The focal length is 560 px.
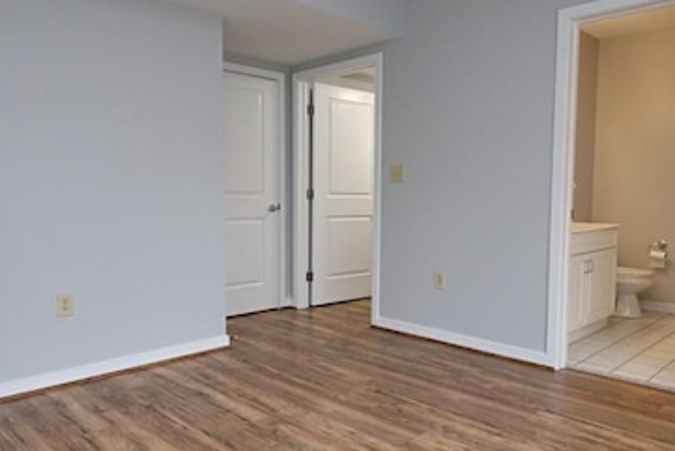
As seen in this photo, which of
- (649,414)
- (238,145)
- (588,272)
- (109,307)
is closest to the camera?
(649,414)

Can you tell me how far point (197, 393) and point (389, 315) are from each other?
1.77 metres

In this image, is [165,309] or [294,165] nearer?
[165,309]

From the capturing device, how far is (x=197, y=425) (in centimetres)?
247

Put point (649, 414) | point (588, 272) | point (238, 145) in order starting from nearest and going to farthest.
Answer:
point (649, 414) < point (588, 272) < point (238, 145)

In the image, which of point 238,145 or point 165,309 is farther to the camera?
point 238,145

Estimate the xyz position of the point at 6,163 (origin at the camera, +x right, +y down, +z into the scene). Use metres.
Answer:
(-1.62, -0.30, 2.79)

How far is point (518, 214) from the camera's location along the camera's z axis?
11.2ft

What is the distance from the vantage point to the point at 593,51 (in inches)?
203

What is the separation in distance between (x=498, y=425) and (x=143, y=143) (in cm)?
245

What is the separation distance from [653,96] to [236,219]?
12.4ft

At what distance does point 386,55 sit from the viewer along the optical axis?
416cm

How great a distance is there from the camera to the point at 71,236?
303cm

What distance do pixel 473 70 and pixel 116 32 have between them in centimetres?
214

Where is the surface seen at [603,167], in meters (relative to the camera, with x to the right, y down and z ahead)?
(2.50, -0.54, 5.24)

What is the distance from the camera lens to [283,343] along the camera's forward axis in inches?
151

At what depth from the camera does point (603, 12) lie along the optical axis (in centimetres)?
302

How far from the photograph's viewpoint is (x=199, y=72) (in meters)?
3.53

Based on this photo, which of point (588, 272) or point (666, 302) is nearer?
point (588, 272)

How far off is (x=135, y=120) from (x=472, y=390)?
240 centimetres

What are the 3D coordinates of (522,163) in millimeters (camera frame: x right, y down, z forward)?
(1117, -369, 3370)

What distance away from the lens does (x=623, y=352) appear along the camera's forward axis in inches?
141

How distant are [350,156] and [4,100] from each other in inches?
118
